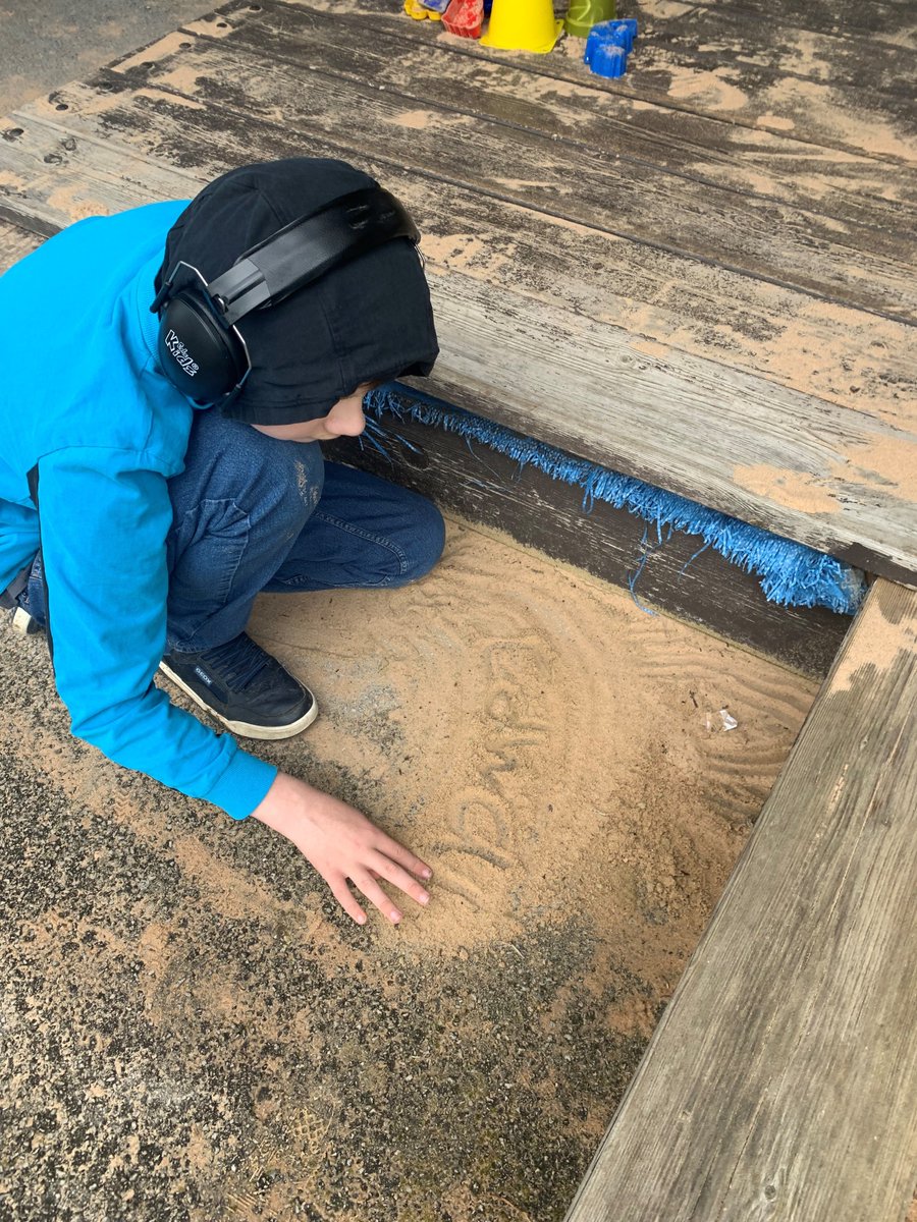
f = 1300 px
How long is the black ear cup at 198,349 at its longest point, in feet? Somewhere around 0.3 ft.
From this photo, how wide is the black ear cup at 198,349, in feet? About 0.2 ft.
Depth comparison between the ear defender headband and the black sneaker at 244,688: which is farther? The more distant is the black sneaker.
